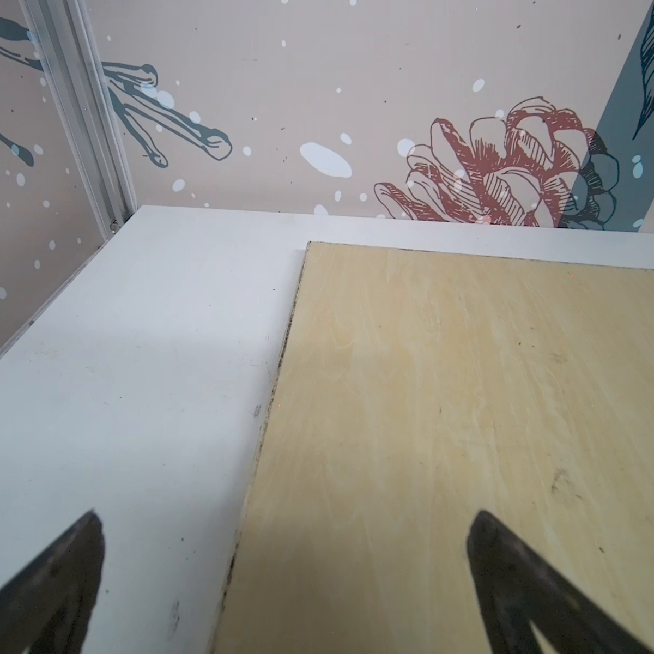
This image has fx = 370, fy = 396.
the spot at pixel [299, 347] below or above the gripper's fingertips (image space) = above
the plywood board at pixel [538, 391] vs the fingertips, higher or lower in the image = higher
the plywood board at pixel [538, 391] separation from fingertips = 19.3 centimeters
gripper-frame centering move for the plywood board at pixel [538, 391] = right 15.0 centimeters and down 4.5 centimeters
